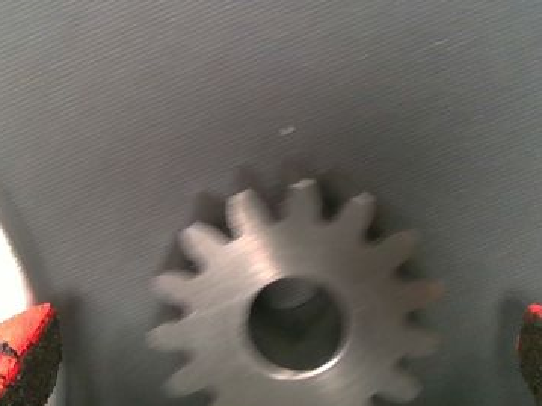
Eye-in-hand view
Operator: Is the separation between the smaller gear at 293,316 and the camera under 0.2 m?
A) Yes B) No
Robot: A)
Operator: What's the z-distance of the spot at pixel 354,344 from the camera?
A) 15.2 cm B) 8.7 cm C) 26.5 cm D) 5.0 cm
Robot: B)
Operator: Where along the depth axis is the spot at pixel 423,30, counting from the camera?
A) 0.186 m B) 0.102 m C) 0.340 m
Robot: B)
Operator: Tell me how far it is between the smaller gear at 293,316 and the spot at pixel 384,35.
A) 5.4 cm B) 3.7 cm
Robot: A)
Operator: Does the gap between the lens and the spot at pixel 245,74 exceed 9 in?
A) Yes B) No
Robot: B)
